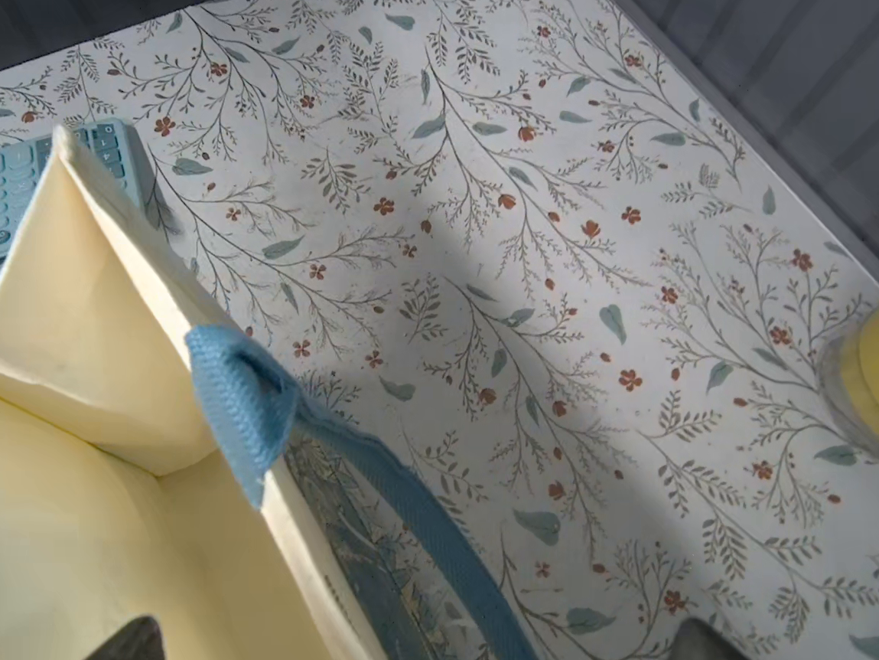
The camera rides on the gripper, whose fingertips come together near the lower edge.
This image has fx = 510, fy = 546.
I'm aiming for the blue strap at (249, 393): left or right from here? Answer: I'm going with left.
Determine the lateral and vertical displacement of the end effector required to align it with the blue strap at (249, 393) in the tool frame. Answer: The gripper should go 0.042 meters to the left and 0.026 meters up.
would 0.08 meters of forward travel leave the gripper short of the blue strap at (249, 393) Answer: no
